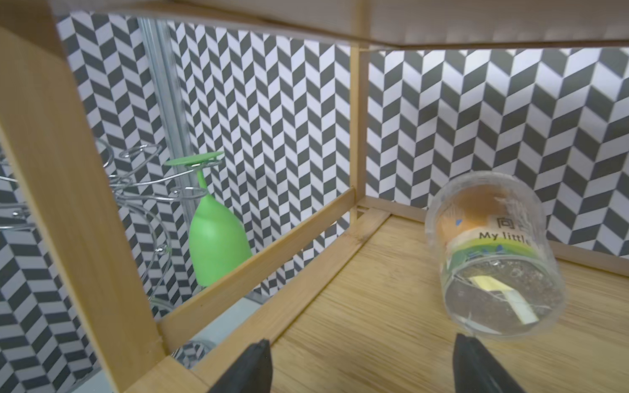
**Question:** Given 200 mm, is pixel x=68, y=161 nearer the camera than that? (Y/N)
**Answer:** Y.

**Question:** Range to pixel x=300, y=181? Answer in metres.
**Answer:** The z-distance from the camera to pixel x=300, y=181 is 0.495 m.

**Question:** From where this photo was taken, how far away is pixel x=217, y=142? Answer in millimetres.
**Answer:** Measured from the camera, pixel x=217, y=142 is 574 mm away.

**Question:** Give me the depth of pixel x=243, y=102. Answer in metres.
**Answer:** The camera sees pixel x=243, y=102 at a depth of 0.497 m.

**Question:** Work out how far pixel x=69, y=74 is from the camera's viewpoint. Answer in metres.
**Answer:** Relative to the camera, pixel x=69, y=74 sits at a depth of 0.096 m.

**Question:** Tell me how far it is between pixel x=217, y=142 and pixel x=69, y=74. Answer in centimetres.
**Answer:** The Euclidean distance from pixel x=217, y=142 to pixel x=69, y=74 measures 49.5 cm.

